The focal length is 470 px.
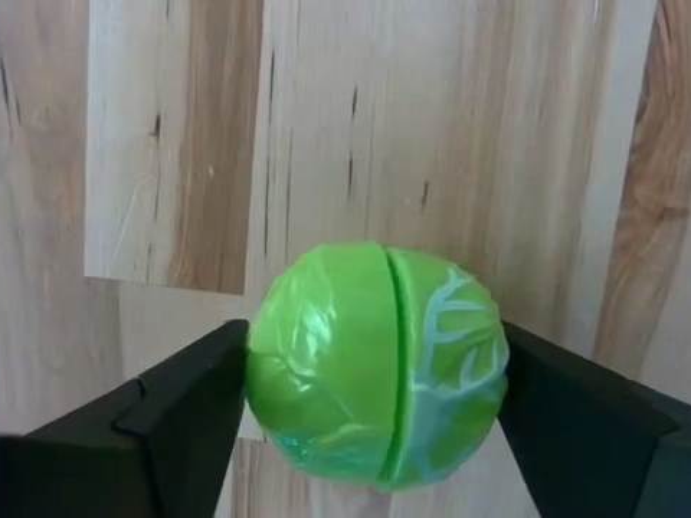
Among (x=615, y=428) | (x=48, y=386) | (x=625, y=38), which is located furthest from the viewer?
(x=48, y=386)

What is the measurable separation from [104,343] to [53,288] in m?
0.021

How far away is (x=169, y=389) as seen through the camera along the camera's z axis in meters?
0.069

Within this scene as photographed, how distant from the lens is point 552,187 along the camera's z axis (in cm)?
11.5

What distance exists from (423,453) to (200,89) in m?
0.098

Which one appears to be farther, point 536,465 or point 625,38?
point 625,38

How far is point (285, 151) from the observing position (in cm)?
11.8

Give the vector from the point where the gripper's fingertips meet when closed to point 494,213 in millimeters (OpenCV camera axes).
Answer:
(30, -31, 7)

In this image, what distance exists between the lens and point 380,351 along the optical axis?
79mm

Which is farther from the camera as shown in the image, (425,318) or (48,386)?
(48,386)

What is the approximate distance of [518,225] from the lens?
0.117m

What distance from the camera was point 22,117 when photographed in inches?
4.75

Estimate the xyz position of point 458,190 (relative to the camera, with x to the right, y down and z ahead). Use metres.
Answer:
(0.028, -0.017, 0.116)

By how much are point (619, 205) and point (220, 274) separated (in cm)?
10.1

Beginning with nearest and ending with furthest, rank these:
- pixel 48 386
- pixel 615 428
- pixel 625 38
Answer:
pixel 615 428 → pixel 625 38 → pixel 48 386

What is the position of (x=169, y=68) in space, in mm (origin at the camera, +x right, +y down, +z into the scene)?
(-45, -48, 117)

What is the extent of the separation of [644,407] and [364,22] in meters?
0.098

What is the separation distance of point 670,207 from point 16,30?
17.0cm

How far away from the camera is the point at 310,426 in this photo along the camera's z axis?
0.080 metres

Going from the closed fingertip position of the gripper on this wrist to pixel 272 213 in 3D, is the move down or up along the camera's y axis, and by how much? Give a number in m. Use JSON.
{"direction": "up", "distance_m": 0.032}

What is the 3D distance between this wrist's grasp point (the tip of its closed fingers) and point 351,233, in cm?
2.9

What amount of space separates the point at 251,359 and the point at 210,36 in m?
0.080

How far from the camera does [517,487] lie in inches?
4.95

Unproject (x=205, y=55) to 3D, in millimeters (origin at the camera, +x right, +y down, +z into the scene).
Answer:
(-35, -51, 116)

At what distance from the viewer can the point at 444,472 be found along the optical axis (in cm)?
8.6

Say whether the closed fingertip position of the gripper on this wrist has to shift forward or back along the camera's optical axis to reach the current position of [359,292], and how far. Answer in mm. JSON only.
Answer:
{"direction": "back", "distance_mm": 27}
